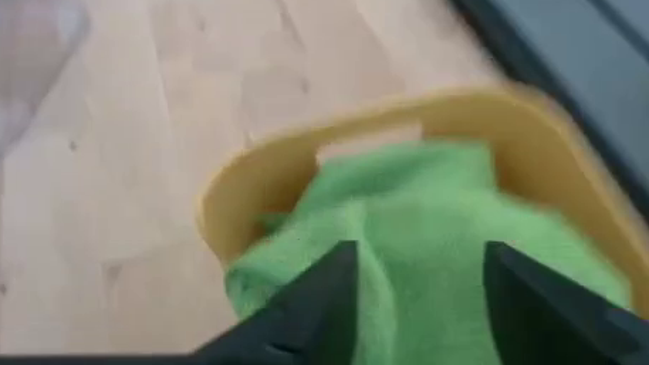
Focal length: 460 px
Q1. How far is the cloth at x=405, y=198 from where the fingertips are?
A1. Close to 41 mm.

